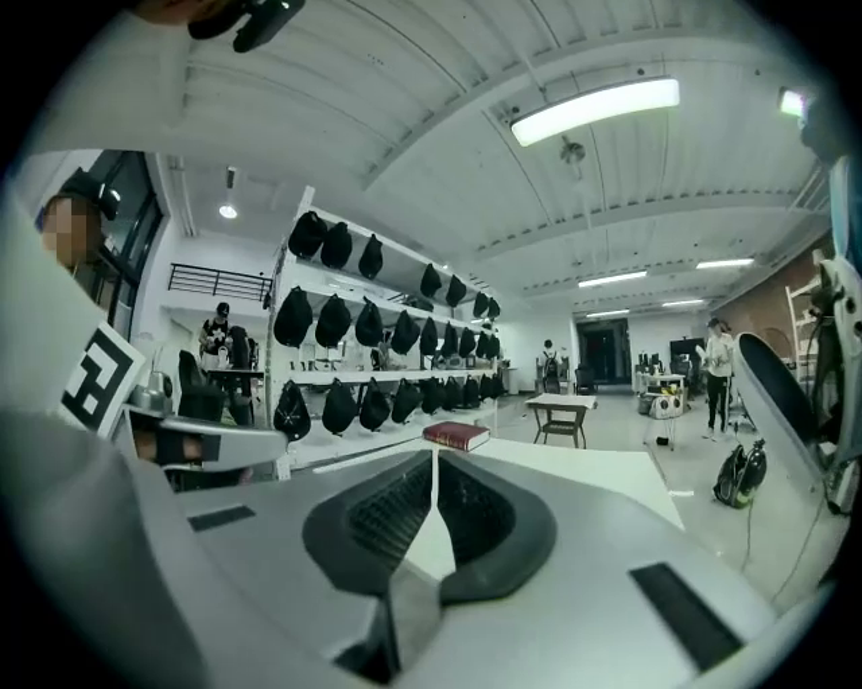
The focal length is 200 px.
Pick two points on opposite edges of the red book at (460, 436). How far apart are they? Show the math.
Real span ≈ 24.6 cm
Edges: (423, 430), (487, 441)
Span in the image = √((487 - 423)² + (441 - 430)²) = 65 px
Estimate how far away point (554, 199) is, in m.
1.802
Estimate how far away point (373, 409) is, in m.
0.962
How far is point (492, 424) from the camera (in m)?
2.119
